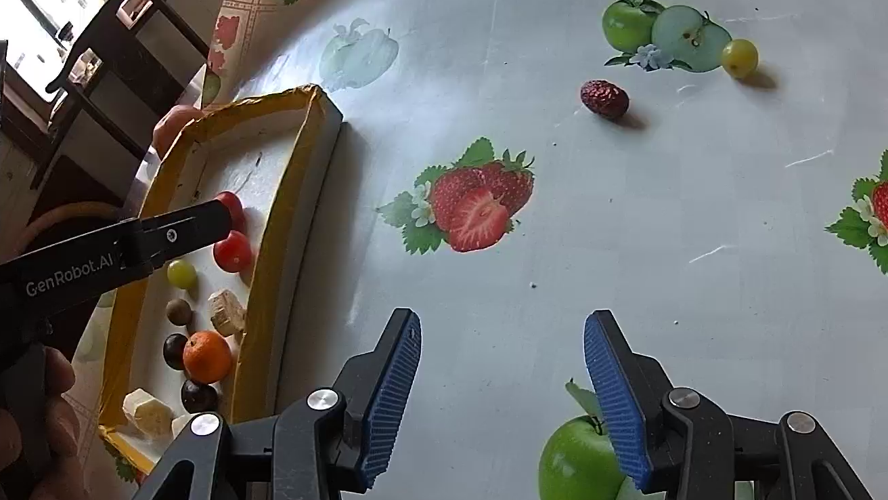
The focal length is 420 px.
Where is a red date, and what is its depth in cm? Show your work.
Location: (604, 99)
Edge pixels: (581, 86), (627, 111)
Size in pixels = √((627 - 581)² + (111 - 86)²) = 52 px
Physical size ≈ 3.0 cm
Distance = focal length × physical size / size in pixels = 420 × 3.0 / 52 = 24.2 cm
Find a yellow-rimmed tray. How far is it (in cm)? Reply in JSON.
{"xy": [285, 179], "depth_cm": 23.0}
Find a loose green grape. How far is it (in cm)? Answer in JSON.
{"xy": [739, 57], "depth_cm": 20.8}
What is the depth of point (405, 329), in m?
0.106
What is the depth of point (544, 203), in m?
0.219
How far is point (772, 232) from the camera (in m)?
0.169
